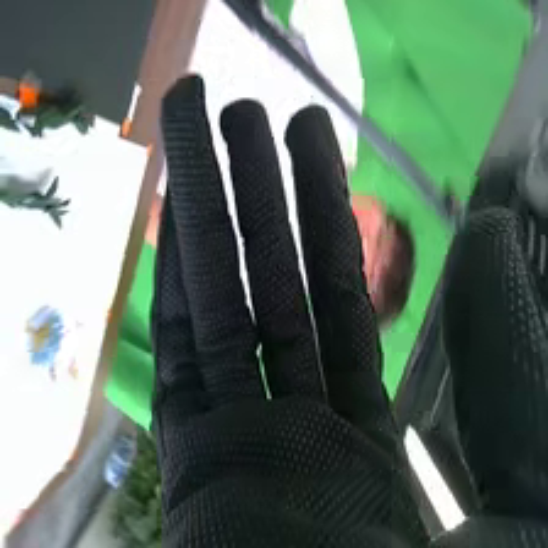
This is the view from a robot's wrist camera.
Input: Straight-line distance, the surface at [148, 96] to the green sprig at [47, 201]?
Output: 150 mm
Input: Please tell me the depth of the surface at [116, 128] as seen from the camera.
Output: 309 mm
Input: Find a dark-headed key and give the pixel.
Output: No dark-headed key in view
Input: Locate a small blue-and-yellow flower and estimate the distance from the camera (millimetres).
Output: [45, 333], 288 mm
